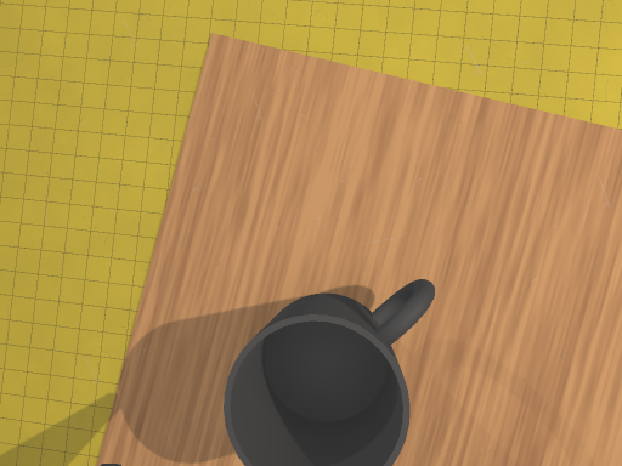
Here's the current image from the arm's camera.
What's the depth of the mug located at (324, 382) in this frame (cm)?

The depth is 31.3 centimetres.

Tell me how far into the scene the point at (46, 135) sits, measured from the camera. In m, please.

Looks like 0.337 metres.

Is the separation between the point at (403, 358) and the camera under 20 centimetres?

no

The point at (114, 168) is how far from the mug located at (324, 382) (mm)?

Approximately 197 millimetres.

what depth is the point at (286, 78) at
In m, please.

I'd estimate 0.323 metres.

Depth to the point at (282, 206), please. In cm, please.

The point at (282, 206) sits about 32.2 centimetres away.

